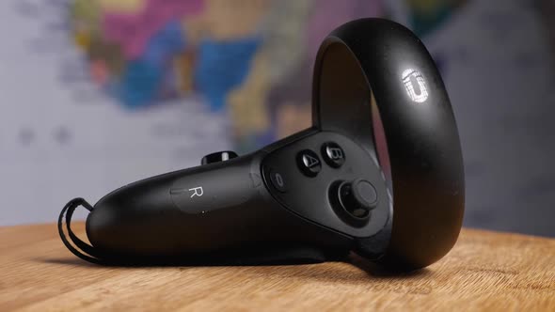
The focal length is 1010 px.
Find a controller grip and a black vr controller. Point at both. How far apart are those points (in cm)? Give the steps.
Controller grip: pixel (205, 219), depth ~ 34.4 cm
Black vr controller: pixel (309, 177), depth ~ 35.6 cm
Offset across the image ~ 3.9 cm
Depth offset = 35.6 - 34.4 = 1.2 cm
Distance = sqrt(offset across the image**2 + depth offset**2) = sqrt(3.9**2 + 1.2**2) = 4.1 cm
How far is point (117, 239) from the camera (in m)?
0.34
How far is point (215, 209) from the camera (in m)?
0.34
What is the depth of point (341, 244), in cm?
35.4
